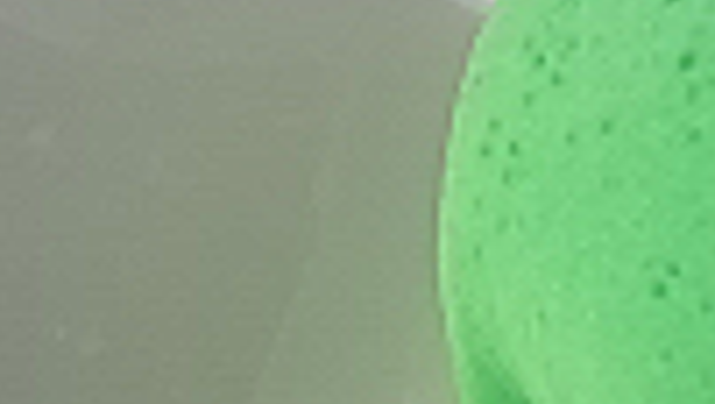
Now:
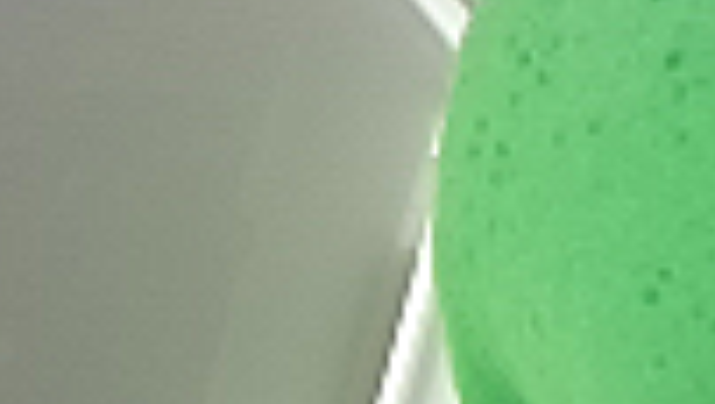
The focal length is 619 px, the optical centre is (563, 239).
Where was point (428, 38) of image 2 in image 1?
hidden
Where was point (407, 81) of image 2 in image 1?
hidden
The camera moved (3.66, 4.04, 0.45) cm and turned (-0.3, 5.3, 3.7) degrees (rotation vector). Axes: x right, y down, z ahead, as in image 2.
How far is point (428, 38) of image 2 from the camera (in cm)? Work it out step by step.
Match in image 1: hidden, so can't triangulate
Estimated depth ≈ 23.7 cm
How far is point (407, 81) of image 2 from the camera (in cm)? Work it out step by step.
Match in image 1: hidden, so can't triangulate
Estimated depth ≈ 23.8 cm
